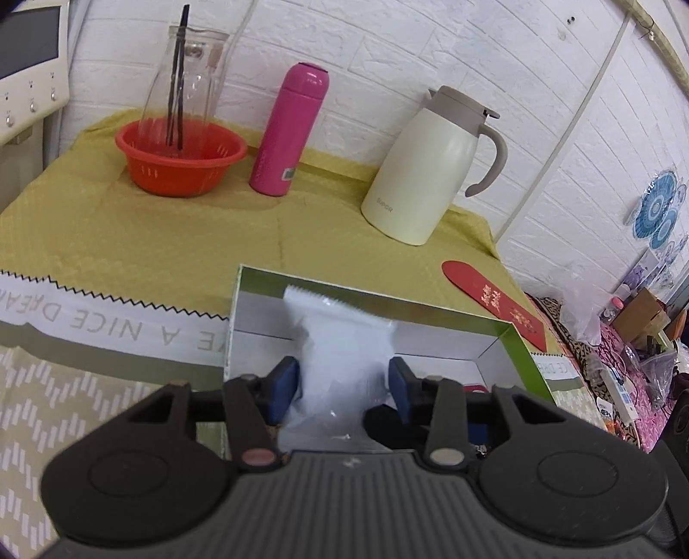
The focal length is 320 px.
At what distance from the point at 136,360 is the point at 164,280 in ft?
0.280

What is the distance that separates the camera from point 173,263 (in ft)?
0.866

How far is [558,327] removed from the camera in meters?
0.746

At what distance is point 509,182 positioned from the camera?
61.5 cm

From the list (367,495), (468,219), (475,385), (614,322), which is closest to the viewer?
(367,495)

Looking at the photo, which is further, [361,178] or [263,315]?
[361,178]

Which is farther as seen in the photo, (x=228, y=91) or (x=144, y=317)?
(x=228, y=91)

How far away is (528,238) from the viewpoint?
0.733 m

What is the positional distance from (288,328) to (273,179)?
26.2 centimetres

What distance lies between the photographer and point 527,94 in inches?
18.74

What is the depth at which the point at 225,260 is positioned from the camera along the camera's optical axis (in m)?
0.298

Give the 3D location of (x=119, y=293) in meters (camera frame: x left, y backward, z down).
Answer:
(0.194, -0.212, 0.006)

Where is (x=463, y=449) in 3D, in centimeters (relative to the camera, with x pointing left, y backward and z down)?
(-2.4, -6.2, 3.6)

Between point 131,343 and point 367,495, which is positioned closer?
point 367,495

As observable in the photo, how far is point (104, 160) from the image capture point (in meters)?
0.321

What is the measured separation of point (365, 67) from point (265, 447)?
517 mm

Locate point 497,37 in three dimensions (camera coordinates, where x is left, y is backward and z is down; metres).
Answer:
(-0.249, -0.391, -0.435)

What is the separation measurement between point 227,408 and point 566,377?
0.520m

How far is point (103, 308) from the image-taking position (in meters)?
0.195

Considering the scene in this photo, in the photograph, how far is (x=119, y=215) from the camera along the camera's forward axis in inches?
10.71

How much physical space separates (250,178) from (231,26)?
0.248 metres

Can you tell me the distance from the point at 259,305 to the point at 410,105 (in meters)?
0.432

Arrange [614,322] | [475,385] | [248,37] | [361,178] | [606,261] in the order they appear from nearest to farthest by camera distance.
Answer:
[475,385] < [248,37] < [361,178] < [606,261] < [614,322]
